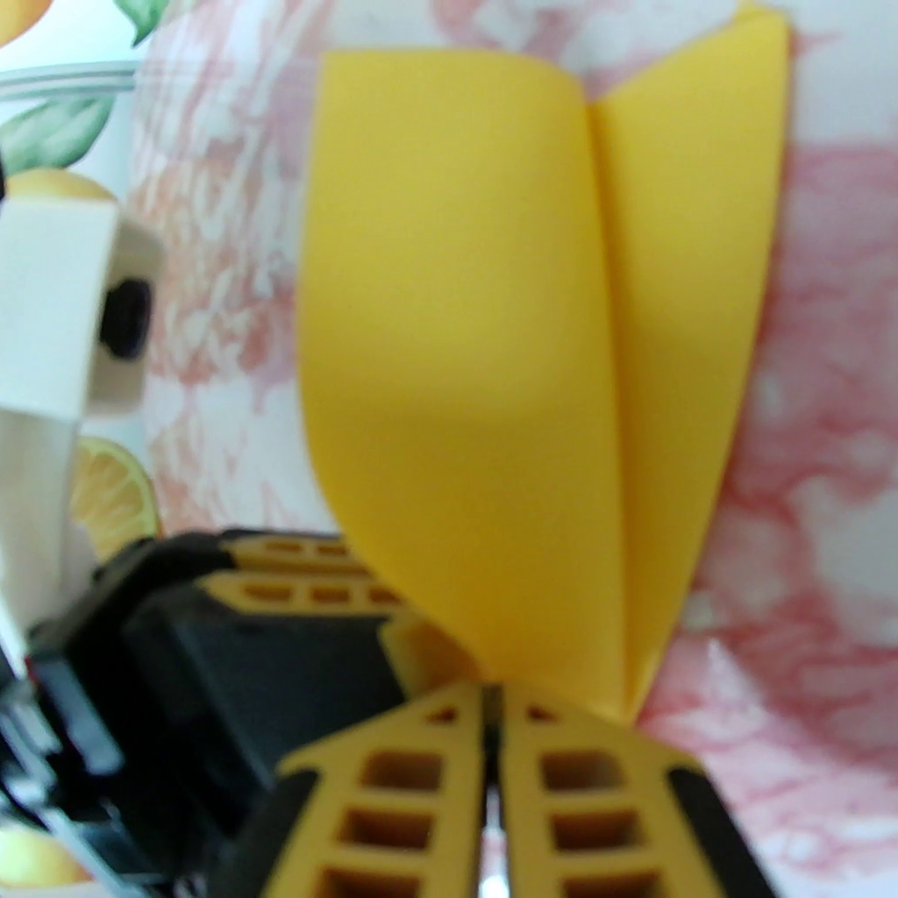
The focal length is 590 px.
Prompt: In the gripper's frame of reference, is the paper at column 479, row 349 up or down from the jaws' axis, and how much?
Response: up: 0.057m

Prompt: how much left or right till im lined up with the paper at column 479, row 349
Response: left: 0.005m

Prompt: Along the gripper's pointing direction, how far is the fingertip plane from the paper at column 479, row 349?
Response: 0.021m

